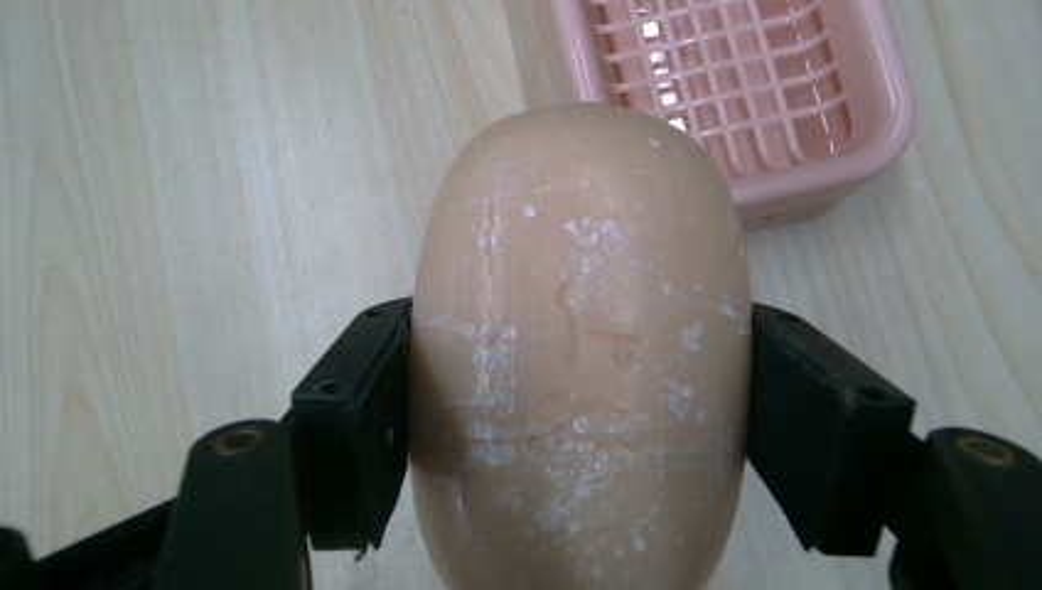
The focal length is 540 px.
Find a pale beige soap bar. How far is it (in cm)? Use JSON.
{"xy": [581, 352], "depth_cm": 7.2}
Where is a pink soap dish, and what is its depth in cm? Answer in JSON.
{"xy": [767, 74], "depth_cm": 16.4}
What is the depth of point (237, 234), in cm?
17.7
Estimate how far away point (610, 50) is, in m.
0.172
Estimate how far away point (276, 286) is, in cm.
17.4
